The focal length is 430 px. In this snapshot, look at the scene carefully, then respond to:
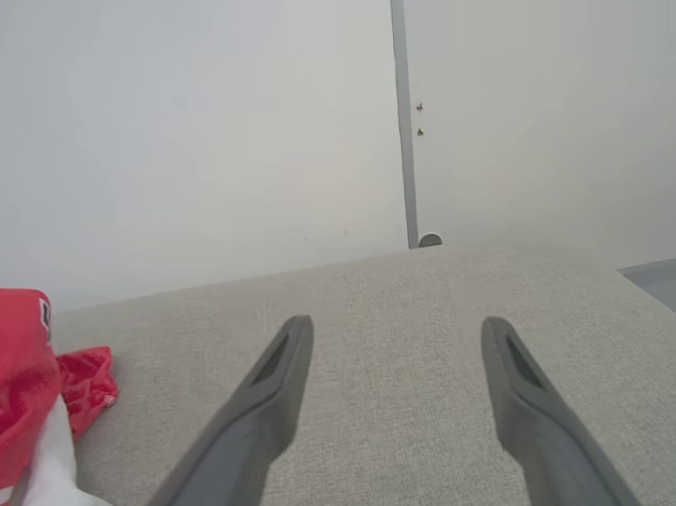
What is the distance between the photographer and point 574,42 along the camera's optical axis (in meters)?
0.622

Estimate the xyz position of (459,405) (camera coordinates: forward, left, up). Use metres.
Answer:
(0.278, -0.080, -0.101)

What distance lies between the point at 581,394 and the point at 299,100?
18.92 inches

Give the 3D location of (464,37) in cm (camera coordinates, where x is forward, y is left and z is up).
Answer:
(60.7, -18.3, 31.3)

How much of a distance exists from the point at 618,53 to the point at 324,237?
553 millimetres

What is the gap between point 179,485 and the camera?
0.070 meters

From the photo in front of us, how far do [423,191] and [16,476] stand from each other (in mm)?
615

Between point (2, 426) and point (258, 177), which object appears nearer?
point (2, 426)

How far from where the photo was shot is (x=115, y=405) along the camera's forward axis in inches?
12.68

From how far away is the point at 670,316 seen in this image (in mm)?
337

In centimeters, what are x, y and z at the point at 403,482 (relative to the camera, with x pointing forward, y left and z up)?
(23.9, -3.7, -12.9)

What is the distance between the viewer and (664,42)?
63.0cm

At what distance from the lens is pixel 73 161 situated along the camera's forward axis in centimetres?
58.6

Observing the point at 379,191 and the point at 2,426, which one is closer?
the point at 2,426

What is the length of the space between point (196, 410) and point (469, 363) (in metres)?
0.194

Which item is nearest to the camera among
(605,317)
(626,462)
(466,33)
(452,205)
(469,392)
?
(626,462)

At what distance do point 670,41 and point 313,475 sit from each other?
0.820 m

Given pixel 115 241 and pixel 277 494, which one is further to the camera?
pixel 115 241

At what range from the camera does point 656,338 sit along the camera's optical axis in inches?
12.34

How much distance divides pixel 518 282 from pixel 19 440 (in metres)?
0.383

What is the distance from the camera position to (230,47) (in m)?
0.545

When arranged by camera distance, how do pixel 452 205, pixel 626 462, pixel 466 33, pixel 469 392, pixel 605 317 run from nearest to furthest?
pixel 626 462
pixel 469 392
pixel 605 317
pixel 466 33
pixel 452 205

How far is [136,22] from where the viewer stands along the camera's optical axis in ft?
1.714
